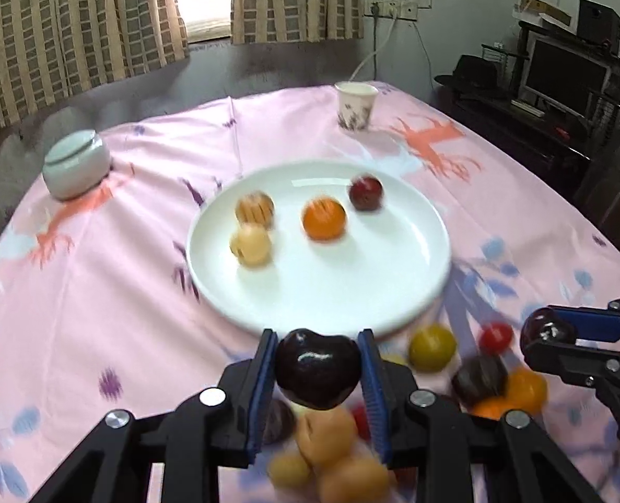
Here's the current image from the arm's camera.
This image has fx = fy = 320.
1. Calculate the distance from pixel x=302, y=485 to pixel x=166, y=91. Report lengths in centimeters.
122.3 centimeters
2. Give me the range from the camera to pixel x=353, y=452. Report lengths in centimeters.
16.5 centimeters
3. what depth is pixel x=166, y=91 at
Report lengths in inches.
38.9 inches
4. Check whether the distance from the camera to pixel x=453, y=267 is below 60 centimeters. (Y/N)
Y
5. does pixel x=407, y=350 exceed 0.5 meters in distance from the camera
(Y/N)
N
